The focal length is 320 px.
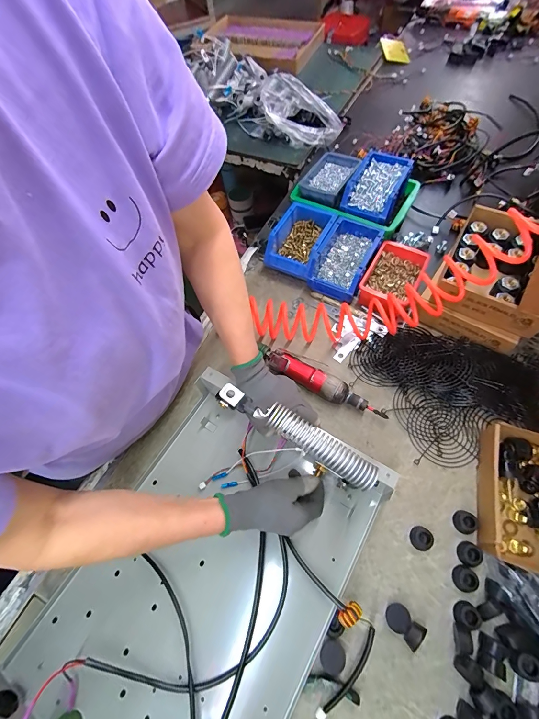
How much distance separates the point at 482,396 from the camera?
0.52m

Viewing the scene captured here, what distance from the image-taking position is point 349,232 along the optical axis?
2.264 feet

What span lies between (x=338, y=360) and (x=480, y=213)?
15.47 inches

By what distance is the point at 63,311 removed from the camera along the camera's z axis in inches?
8.97

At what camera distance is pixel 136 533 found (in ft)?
1.11

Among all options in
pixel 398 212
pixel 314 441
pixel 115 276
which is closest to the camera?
pixel 115 276

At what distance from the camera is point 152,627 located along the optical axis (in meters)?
0.42

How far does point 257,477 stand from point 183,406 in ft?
0.63

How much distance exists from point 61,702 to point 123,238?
54.0 centimetres

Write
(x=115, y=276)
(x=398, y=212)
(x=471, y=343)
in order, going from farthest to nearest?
(x=398, y=212), (x=471, y=343), (x=115, y=276)

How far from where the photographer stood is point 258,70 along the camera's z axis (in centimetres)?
95.3

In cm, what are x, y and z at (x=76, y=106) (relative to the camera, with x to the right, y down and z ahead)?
(-11.7, -15.3, 19.5)

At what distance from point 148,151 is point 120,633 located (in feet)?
1.81

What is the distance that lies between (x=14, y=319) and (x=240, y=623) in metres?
0.45

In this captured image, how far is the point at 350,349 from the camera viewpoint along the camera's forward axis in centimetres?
61.1

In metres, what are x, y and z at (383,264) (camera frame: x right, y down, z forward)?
(0.234, -0.195, 0.664)

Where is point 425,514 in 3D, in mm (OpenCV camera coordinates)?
(231, 230, 478)

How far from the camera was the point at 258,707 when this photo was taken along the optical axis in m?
0.38

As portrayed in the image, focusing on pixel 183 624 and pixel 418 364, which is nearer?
pixel 183 624

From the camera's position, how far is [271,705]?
14.80 inches

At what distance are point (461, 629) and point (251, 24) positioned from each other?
1874mm

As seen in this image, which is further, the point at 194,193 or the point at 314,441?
the point at 314,441
